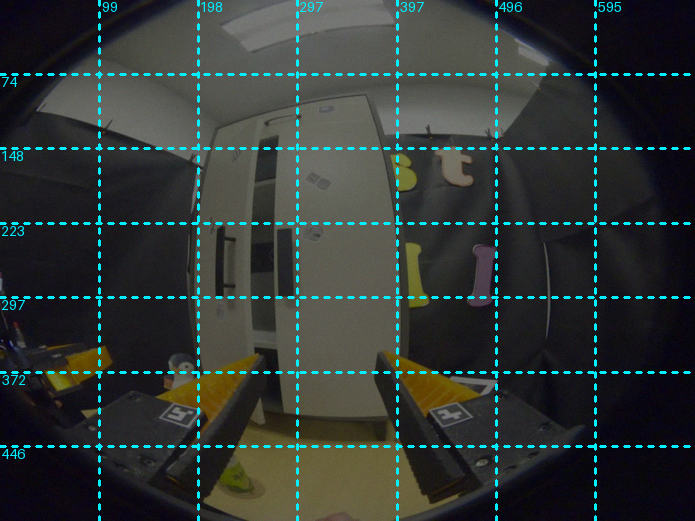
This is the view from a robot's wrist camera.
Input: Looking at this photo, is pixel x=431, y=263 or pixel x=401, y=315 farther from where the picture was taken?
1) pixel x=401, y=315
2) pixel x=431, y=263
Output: 2
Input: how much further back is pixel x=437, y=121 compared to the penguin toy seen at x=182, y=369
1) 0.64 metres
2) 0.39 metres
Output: 1
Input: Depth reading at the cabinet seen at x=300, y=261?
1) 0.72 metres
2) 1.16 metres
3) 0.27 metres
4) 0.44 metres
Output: 4
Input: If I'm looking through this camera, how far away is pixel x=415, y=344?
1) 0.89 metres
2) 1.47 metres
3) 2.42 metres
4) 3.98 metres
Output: 1
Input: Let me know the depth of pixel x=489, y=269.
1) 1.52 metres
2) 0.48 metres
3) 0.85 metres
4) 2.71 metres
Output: 3
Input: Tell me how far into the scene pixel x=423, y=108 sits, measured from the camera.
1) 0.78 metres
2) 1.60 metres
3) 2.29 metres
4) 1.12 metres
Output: 4
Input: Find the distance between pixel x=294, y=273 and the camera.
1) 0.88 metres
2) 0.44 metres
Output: 2
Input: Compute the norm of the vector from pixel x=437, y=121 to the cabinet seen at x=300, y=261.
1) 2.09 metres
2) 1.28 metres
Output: 2
